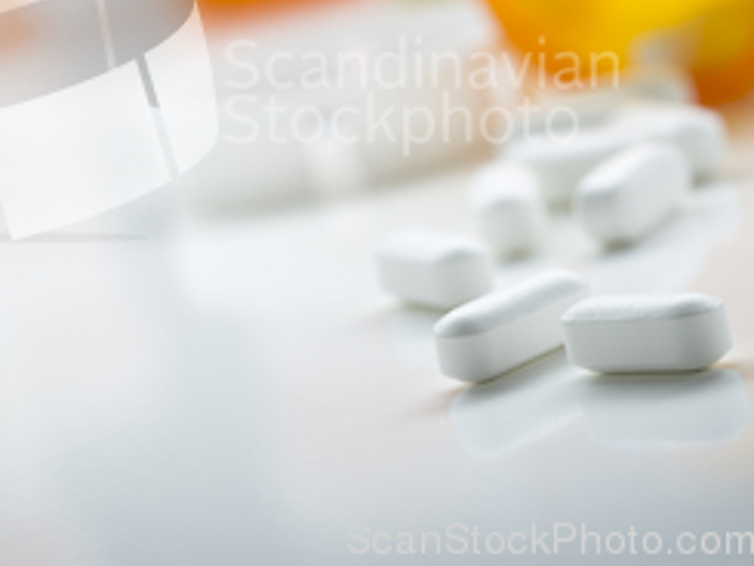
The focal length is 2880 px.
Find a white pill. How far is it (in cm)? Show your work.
Location: (647, 333)
Endpoints: (564, 333), (730, 330)
Size in pixels = √((730 − 564)² + (333 − 330)²) = 166 px
Physical size ≈ 1.6 cm
Distance = focal length × physical size / size in pixels = 2880 × 1.6 / 166 = 27.8 cm
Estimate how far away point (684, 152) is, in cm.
32.5
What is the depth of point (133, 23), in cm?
32.9
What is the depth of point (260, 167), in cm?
35.8
